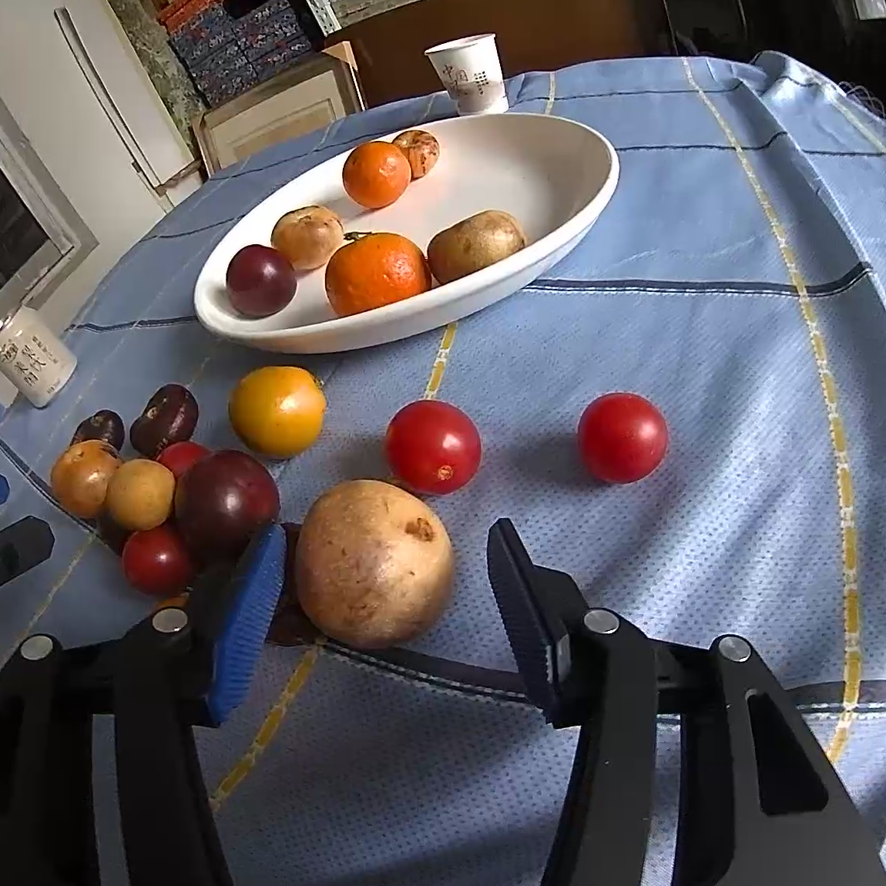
**How far should the jaws open to grab the tan round fruit at (x=374, y=553)?**
4.1 centimeters

**how wide would u say the red tomato at (x=430, y=438) is**
3.0 centimeters

**What does the yellow tomato at (x=276, y=407) measure across?**
3.8 centimeters

**Looking at this photo, is the tan round fruit at (x=374, y=553) or the red tomato at (x=430, y=438) farther from where the picture was taken?**
the red tomato

